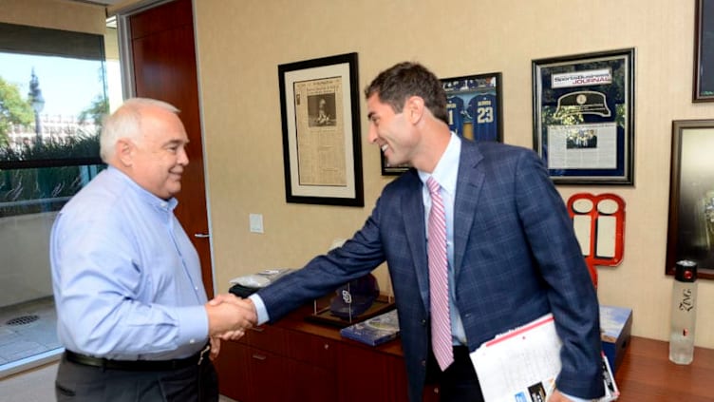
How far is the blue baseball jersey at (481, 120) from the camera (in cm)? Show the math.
Edges: (484, 94), (483, 140)
Real size: about 20.3 cm
Size in pixels = sqrt((484 - 483)^2 + (140 - 94)^2) = 46 px
Focal length: about 530 px
Distance from the camera = focal length * real size / size in pixels = 530 * 20.3 / 46 = 233.9 cm
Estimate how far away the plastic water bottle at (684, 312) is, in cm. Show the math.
Edges: (686, 260), (680, 364)
Real size: about 36.8 cm
Size in pixels = sqrt((686 - 680)^2 + (364 - 260)^2) = 104 px
Distance from the camera = focal length * real size / size in pixels = 530 * 36.8 / 104 = 187.5 cm
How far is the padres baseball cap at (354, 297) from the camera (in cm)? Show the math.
Edges: (330, 311), (378, 285)
Real size: about 26.6 cm
Size in pixels = sqrt((378 - 330)^2 + (311 - 285)^2) = 55 px
Distance from the camera = focal length * real size / size in pixels = 530 * 26.6 / 55 = 256.3 cm
